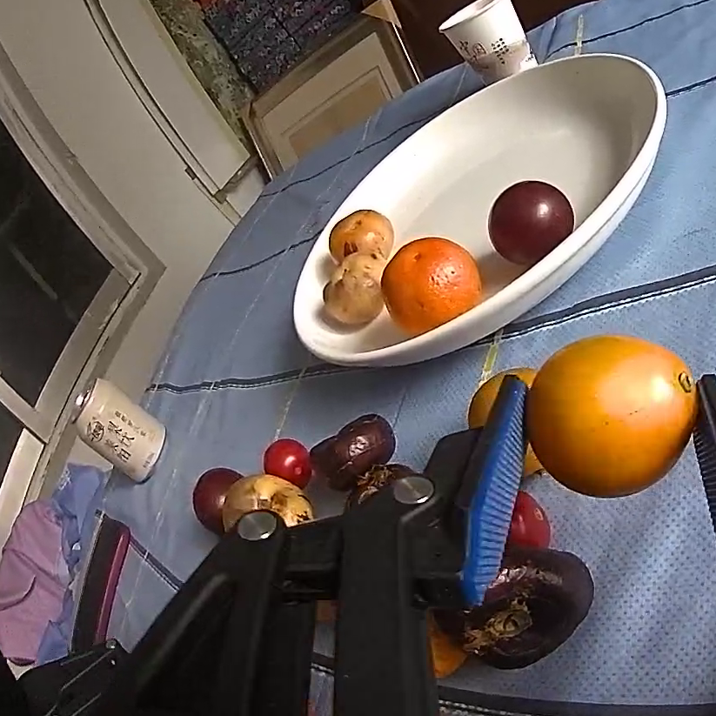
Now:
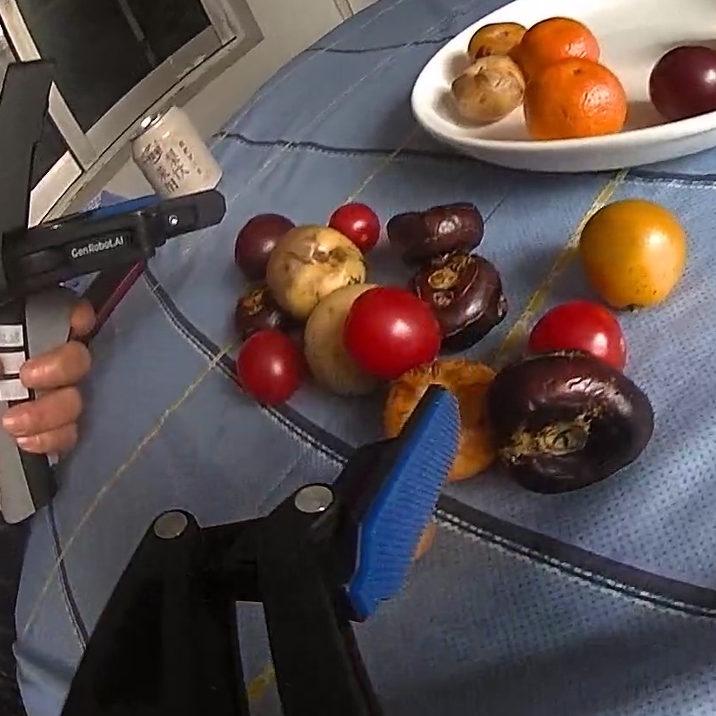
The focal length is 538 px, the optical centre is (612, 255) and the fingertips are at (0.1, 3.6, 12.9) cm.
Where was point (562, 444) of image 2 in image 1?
[513, 627]
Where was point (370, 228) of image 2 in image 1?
[300, 460]
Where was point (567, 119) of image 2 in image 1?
[424, 309]
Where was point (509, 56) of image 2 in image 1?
[366, 249]
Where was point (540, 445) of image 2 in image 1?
[494, 634]
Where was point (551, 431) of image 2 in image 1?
[496, 621]
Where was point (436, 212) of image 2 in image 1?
[345, 434]
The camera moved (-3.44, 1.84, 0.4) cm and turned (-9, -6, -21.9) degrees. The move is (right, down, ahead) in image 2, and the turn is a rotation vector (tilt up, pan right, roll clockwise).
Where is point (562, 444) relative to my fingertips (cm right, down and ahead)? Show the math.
Same point in image 1: (513, 627)
Lens distortion: too large to triangulate
Estimated depth ≈ 13.5 cm
Right of the camera ≈ -1.3 cm
Down from the camera ≈ 5.0 cm
Offset = (right, down, depth) − fingertips = (-1.3, 5.0, 13.5) − (0.1, 3.6, 12.9) = (-1.4, 1.4, 0.6) cm
Would the fingertips close on that exact spot? maybe
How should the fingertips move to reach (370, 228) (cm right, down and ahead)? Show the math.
Same point in image 1: (300, 460)
Lens distortion: too large to triangulate
Estimated depth ≈ 24.3 cm
Right of the camera ≈ -11.8 cm
Down from the camera ≈ -1.3 cm
Offset = (right, down, depth) − fingertips = (-11.8, -1.3, 24.3) − (0.1, 3.6, 12.9) = (-11.9, -4.9, 11.4) cm
Would the fingertips close on that exact spot? no
